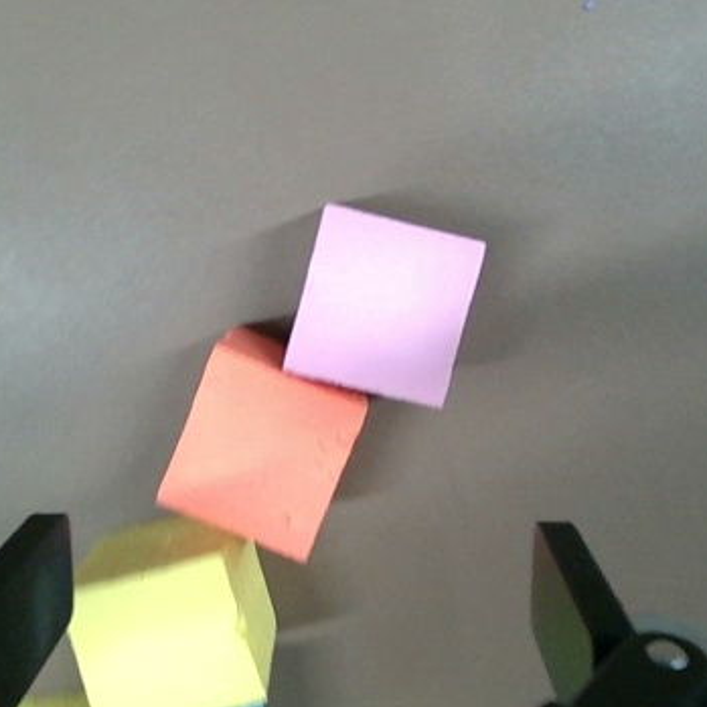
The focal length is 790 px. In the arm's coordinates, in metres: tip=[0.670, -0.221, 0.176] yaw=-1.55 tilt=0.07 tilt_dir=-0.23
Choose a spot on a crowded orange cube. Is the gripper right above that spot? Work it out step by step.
Crowded orange cube: at (264, 442)
Spot straight below the gripper: (319, 431)
Error right in the picture ≈ -0.020 m
Error up in the picture ≈ -0.004 m
Picture right, in the arm's axes = (cos(yaw), sin(yaw)) = (cos(-1.55), sin(-1.55)) = (0.021, -1.000)
Picture up, in the arm's axes = (-sin(yaw), cos(yaw)) = (1.000, 0.021)
Move = error right * picture right + error up * picture up = -0.020 * (0.021, -1.000) + (-0.004) * (1.000, 0.021) = (-0.004, 0.020) m
New position = tip + move = (0.670, -0.221) + (-0.004, 0.020) = (0.666, -0.201) m
Distance to move = sqrt((-0.004)^2 + 0.020^2) = 0.02040 m
Lined up (within 0.02 m)? 0.02040 >= 0.02, so no
